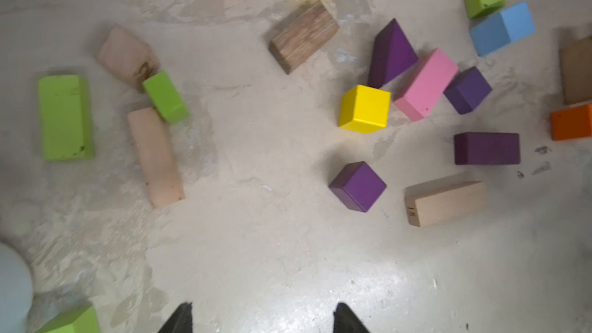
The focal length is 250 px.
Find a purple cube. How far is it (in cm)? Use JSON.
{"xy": [480, 148], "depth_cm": 23.6}
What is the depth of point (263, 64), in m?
0.23
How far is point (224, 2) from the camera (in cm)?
22.3
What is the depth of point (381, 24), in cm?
24.3
